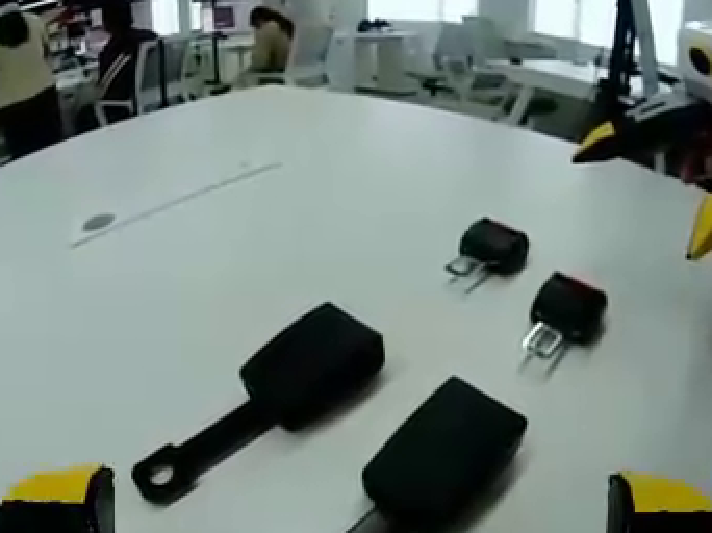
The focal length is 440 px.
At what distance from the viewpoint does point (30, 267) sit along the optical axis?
359mm

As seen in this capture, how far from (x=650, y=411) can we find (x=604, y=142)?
215 millimetres

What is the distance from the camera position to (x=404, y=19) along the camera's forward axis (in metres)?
4.562

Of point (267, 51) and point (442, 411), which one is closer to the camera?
point (442, 411)

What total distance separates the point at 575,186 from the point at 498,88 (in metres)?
2.399

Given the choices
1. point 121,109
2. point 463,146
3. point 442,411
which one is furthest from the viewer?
point 121,109

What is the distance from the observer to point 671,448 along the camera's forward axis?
7.72 inches

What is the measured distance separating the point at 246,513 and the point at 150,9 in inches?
270.48

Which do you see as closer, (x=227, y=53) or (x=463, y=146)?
(x=463, y=146)

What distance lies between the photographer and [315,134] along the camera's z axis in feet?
2.198

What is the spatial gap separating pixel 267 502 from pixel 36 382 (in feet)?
0.619

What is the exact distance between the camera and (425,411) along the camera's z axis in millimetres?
204

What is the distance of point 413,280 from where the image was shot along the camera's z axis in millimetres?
342

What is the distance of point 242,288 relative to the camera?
0.334m

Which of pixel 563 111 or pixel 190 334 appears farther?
pixel 563 111

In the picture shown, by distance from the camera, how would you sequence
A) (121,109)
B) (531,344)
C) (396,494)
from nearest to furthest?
(396,494) → (531,344) → (121,109)

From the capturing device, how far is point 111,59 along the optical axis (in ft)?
6.527

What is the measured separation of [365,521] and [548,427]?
11.6 centimetres

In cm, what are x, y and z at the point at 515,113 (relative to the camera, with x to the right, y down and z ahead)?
(81.3, -78.0, 205.5)

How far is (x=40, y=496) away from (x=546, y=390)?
0.258 metres

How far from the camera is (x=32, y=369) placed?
0.249 m

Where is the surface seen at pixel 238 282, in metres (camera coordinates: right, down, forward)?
(-0.093, 0.013, 0.341)

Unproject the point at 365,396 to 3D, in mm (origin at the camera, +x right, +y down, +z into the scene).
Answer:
(5, 75, 247)
